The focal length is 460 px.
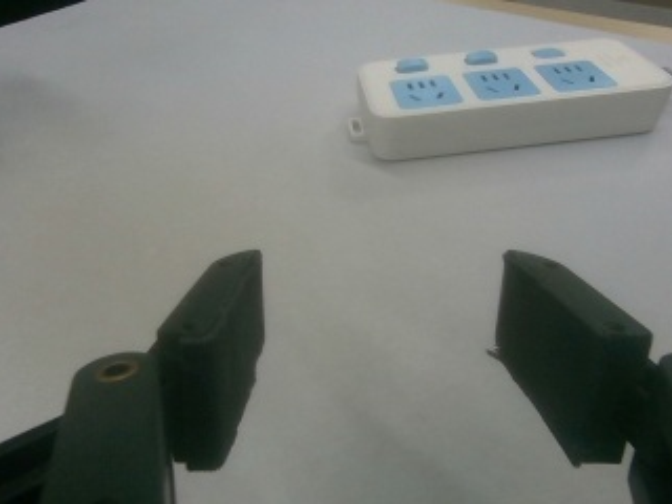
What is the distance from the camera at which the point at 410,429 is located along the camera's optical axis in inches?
5.85

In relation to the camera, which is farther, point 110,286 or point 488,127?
point 488,127

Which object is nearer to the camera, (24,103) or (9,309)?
(9,309)

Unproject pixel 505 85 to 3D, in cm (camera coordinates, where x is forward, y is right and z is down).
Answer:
(24.7, 9.2, -9.1)

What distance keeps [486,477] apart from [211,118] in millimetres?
264

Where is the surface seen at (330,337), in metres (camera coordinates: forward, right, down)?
(0.176, -0.002, 0.033)

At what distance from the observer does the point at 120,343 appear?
182mm

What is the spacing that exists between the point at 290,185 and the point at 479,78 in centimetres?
12.2

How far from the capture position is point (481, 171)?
0.799ft

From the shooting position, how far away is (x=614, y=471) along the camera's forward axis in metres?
0.134

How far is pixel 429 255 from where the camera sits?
0.667ft

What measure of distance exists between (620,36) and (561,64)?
150mm

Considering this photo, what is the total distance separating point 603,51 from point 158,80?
30.9cm

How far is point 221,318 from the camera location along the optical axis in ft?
0.239

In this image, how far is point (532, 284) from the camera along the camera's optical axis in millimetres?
86

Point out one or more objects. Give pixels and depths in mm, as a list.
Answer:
- power strip (511, 95): 239 mm

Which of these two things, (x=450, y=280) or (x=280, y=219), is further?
(x=280, y=219)

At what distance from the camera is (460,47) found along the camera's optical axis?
0.362 meters
